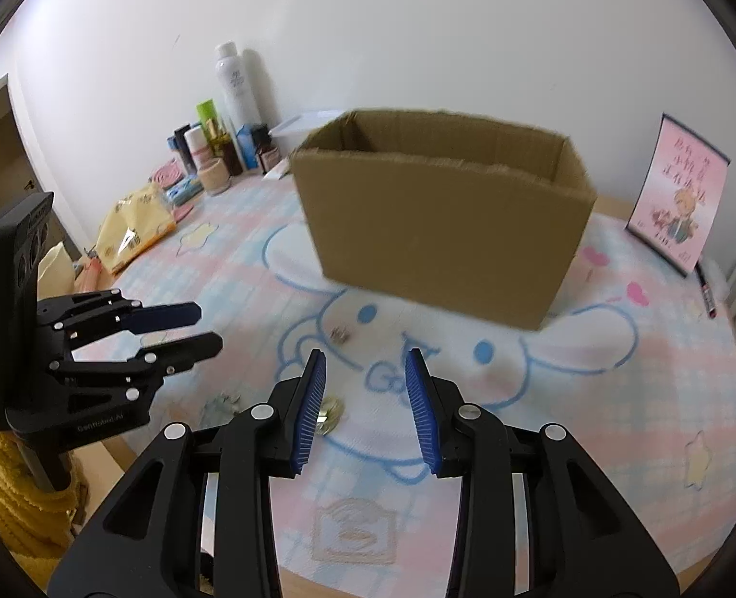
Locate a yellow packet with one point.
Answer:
(136, 227)

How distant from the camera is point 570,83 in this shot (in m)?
0.229

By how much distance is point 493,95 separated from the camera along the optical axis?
0.957ft

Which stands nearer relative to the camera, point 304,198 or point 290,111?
point 304,198

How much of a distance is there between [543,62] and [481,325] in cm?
34.0

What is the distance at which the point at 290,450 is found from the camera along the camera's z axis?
0.226 ft

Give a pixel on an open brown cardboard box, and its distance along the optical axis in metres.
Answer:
(438,222), 0.156 metres

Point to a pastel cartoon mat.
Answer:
(582, 390)

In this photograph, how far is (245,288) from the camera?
0.258 metres

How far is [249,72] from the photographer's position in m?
0.361

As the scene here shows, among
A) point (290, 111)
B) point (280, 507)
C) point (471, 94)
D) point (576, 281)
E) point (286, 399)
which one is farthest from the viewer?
point (290, 111)

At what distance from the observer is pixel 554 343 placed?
0.603 feet

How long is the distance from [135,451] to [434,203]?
282 millimetres

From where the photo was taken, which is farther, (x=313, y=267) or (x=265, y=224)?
(x=265, y=224)

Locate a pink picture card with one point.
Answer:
(678, 198)

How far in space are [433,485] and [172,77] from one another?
0.753 meters

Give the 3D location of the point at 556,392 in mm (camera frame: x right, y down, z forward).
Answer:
(126, 64, 161)

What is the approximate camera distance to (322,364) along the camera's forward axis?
0.115 meters

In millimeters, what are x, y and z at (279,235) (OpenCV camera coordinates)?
(-94, -67, 301)

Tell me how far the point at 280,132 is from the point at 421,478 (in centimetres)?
42.5

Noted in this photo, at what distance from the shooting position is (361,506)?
0.446 ft

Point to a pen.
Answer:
(709, 294)
